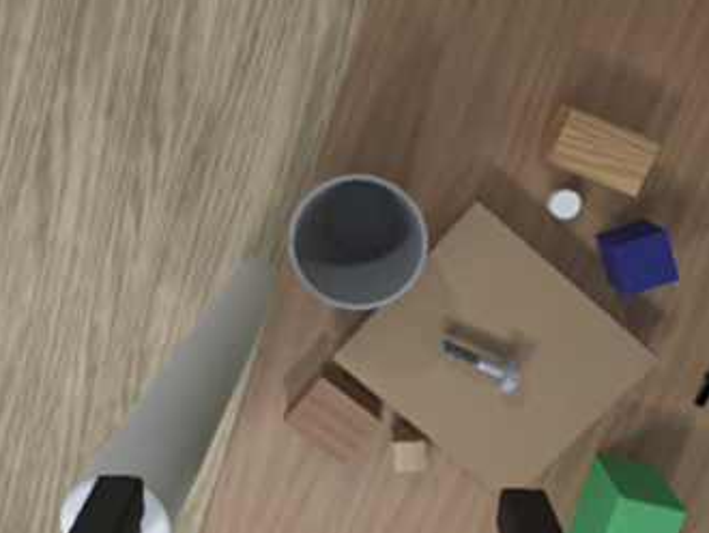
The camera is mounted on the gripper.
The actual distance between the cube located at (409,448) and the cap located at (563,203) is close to 21.4 centimeters.
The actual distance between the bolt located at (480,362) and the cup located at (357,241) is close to 12.1 centimeters.
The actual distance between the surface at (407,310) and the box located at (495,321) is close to 6.3 centimeters.
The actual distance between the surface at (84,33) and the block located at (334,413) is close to 87.3 centimeters.
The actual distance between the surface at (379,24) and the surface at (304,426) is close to 29.7 centimeters.
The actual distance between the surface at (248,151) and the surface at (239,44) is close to 17.8 centimeters.
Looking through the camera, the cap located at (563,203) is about 46.5 centimeters away.
